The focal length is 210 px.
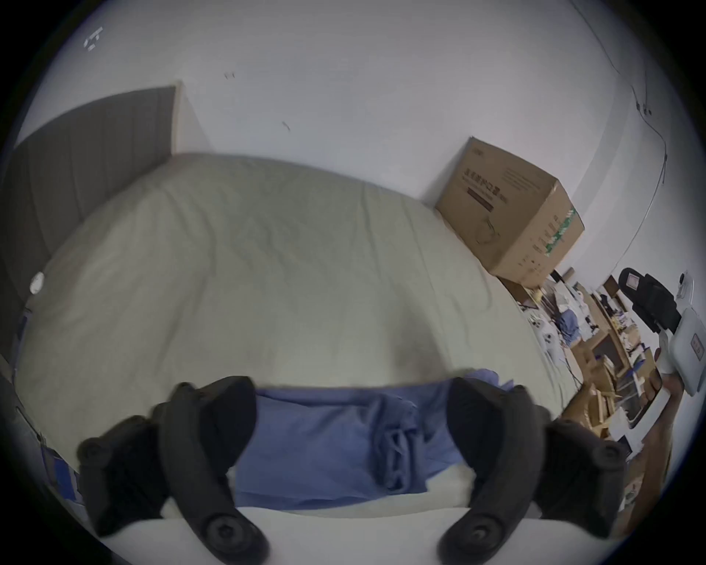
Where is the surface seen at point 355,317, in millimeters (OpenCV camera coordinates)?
(3, 60, 357)

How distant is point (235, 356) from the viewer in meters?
0.24

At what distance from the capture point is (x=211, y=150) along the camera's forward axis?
73.9 centimetres

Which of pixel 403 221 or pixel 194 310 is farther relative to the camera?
pixel 403 221

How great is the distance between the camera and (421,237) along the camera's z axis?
71.3 cm

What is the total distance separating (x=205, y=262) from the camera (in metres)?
0.32

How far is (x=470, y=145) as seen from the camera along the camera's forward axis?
88.3cm

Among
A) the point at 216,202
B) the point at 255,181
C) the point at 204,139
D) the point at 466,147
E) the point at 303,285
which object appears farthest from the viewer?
the point at 466,147

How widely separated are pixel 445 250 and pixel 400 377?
561mm

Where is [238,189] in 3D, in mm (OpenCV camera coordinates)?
(-351, -285, 535)

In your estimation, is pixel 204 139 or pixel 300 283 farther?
pixel 204 139

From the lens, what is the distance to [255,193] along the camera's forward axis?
0.55 meters

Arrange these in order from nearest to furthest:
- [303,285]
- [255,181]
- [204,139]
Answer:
[303,285] < [255,181] < [204,139]

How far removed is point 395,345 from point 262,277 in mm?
260

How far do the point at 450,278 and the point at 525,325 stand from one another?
0.37 meters

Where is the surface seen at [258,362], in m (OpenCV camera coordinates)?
(-0.125, 0.105, 0.246)

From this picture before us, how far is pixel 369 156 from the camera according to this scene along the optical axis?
0.93 m

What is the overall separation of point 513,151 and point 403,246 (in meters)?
1.17

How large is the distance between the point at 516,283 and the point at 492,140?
0.84m

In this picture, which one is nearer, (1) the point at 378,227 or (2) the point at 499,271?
(1) the point at 378,227

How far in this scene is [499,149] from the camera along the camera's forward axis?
0.70 meters

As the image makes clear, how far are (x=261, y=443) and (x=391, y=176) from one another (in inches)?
46.26

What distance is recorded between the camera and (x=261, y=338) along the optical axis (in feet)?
0.89
